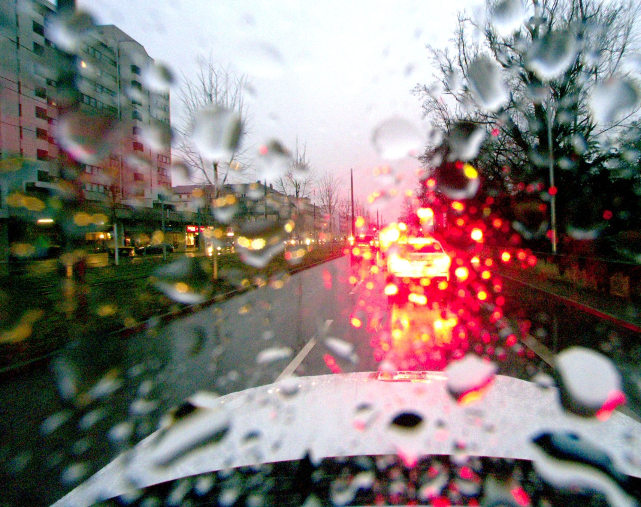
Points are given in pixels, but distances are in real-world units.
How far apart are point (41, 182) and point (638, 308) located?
6581cm

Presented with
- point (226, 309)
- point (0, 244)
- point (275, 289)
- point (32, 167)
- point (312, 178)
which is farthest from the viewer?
point (32, 167)

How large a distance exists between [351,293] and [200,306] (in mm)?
3582

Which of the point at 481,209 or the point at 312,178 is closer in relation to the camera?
the point at 312,178

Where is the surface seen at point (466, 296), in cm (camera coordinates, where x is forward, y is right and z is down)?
(884, 379, 110)

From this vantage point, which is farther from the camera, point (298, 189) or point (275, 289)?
point (298, 189)

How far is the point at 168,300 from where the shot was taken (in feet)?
30.0

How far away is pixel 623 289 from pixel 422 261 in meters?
4.63

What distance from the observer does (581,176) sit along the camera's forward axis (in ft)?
42.8

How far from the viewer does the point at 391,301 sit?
31.5ft

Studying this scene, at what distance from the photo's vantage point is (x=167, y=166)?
3359 inches

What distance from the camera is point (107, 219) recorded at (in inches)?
2199

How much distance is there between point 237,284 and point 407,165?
53706 mm

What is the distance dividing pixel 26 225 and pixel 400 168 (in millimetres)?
49569

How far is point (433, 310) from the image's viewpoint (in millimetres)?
9361

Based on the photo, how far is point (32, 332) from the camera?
6601mm

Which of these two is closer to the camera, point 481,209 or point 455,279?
point 455,279

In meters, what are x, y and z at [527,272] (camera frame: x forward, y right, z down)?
(12.10, 7.59, 0.71)

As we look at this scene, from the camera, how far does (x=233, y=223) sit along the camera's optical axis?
8500cm

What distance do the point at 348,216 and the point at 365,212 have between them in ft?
67.3

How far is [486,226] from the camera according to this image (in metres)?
20.9

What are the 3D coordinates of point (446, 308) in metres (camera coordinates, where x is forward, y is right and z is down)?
(9.30, 3.40, 1.46)

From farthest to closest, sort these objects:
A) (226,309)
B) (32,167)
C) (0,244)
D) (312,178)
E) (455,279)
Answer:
1. (32,167)
2. (0,244)
3. (312,178)
4. (455,279)
5. (226,309)
